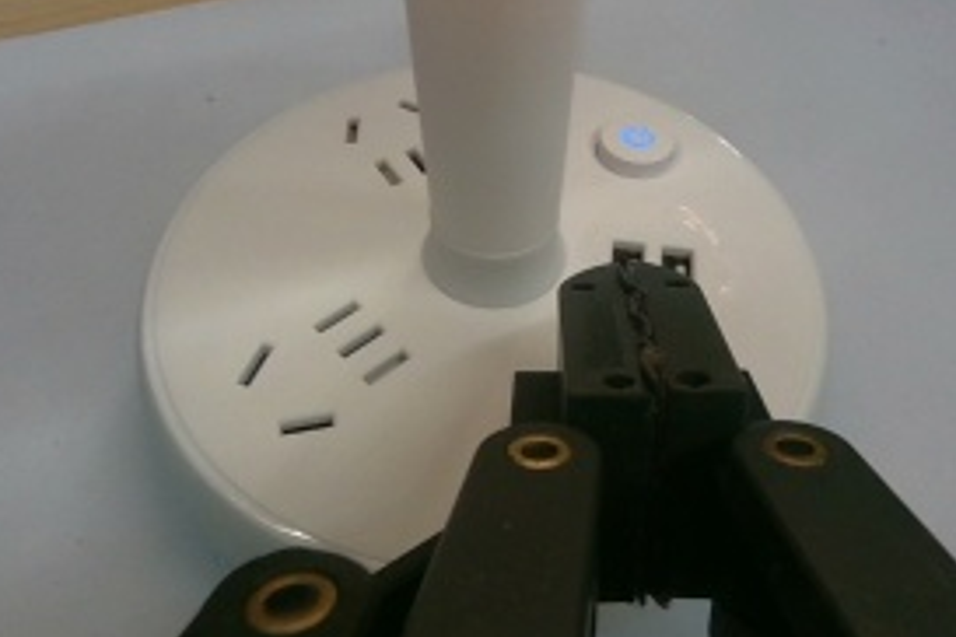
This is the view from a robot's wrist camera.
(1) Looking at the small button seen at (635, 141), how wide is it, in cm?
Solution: 1.6 centimeters
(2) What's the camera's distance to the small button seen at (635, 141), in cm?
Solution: 14.9 centimeters
